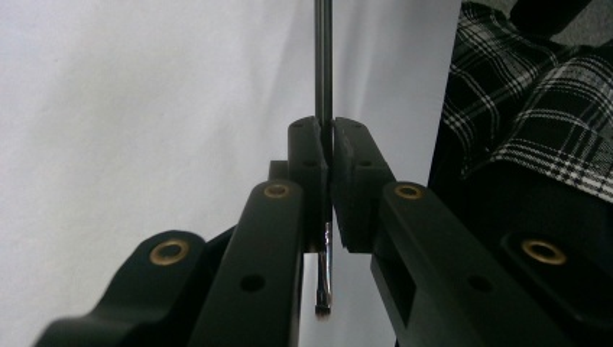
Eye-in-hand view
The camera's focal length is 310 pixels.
Let me know the depth of the surface at (123, 258).

145 mm

Let me know the depth of the surface at (260, 25).

175 mm

Let me know the depth of the surface at (448, 148).

221 mm

Let me know the depth of the surface at (451, 195).

217 mm

